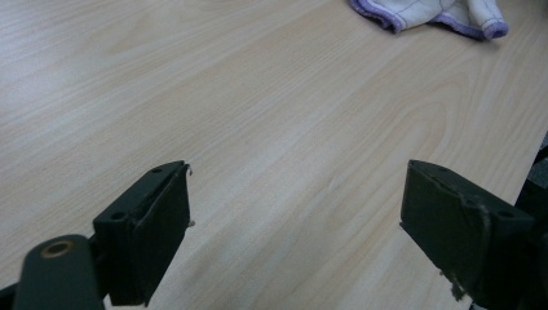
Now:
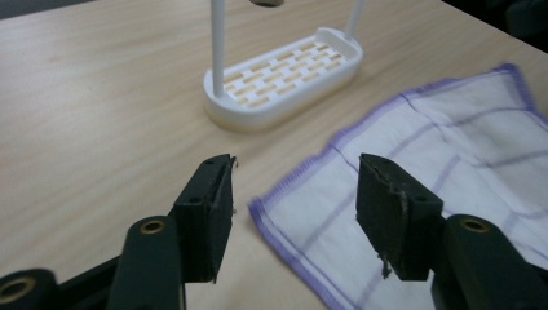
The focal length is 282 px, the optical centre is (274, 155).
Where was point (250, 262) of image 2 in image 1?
[145, 18]
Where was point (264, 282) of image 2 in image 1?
[156, 26]
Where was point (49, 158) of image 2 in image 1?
out of view
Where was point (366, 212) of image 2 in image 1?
on the gripper
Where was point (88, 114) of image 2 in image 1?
out of view
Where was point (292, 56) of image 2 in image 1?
out of view
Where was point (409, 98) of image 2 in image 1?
out of view
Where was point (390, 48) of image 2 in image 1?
out of view
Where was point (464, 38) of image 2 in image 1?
out of view
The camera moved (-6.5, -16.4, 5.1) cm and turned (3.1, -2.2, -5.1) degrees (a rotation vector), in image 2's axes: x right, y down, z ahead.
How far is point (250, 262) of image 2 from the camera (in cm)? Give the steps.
Match in image 1: (145, 18)
Lens distortion: small
Corrected for the turn = (145, 18) rotated by (-3.1, 2.2, 5.1) degrees = (172, 28)
Shift in y = 28 − 262 = -234 px
Pixels from centre = 28 − 155 = -127 px
Depth = (focal length × move down − pixels from centre × move ahead) ÷ shift = (282 × (-16.4) − (-127) × 5.1) ÷ (-234) = (-4624.8 − (-647.7)) ÷ (-234) = -3977.1 ÷ (-234) = 17.0 cm
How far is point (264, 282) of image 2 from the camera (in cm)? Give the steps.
Match in image 1: (156, 26)
Lens distortion: small
Corrected for the turn = (156, 26) rotated by (-3.1, 2.2, 5.1) degrees = (182, 37)
Shift in y = 37 − 282 = -245 px
Pixels from centre = 37 − 155 = -118 px
Depth = (focal length × move down − pixels from centre × move ahead) ÷ shift = (282 × (-16.4) − (-118) × 5.1) ÷ (-245) = (-4624.8 − (-601.8)) ÷ (-245) = -4023 ÷ (-245) = 16.4 cm
